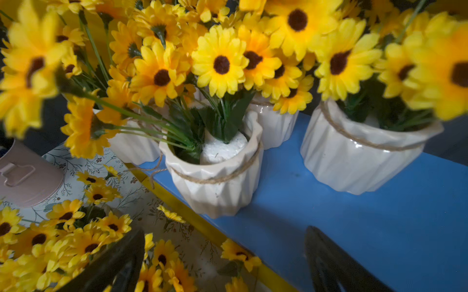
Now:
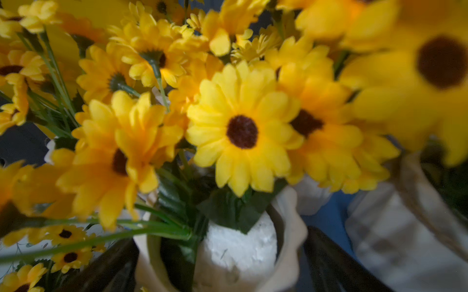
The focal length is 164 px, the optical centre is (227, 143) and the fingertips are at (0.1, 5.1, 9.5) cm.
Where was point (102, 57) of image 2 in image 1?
[124, 30]
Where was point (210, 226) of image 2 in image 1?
[206, 141]
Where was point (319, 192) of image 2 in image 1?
[278, 123]
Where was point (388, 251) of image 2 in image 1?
[318, 150]
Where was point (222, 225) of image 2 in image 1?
[214, 135]
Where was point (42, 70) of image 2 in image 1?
[83, 39]
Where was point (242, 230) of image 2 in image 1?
[226, 138]
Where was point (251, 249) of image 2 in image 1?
[233, 151]
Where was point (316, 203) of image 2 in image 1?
[278, 134]
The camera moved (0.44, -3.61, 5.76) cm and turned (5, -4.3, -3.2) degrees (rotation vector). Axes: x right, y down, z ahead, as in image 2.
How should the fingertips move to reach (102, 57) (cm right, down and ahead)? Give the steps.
Same point in image 1: (124, 30)
Lens distortion: small
With the camera's turn undone = (124, 30) rotated by (-5, 4.3, 3.2) degrees = (151, 49)
Parallax in x = 151 - 102 = 49 px
Pixels from centre = 151 - 227 = -76 px
Depth = (focal length · move right - pixels from centre · move ahead) / parallax = (164 · 0.44 - (-76) · 5.76) / 49 = (72.16 - (-437.76)) / 49 = 509.92 / 49 = 10.4 cm
Right of the camera ≈ -7.9 cm
Down from the camera ≈ -5.1 cm
From the fingertips = (right, down, depth) - fingertips = (-7.9, -5.1, 10.4) - (0.1, 5.1, 9.5) = (-8.0, -10.2, 0.9) cm
Between the fingers? no
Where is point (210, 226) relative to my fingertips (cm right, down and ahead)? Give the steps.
Same point in image 1: (206, 141)
Lens distortion: small, but non-square pixels can throw off triangulation
Estimated depth ≈ 8.7 cm
Right of the camera ≈ -0.8 cm
Down from the camera ≈ 4.1 cm
From the fingertips = (right, down, depth) - fingertips = (-0.8, 4.1, 8.7) - (0.1, 5.1, 9.5) = (-0.9, -1.0, -0.8) cm
Between the fingers? maybe
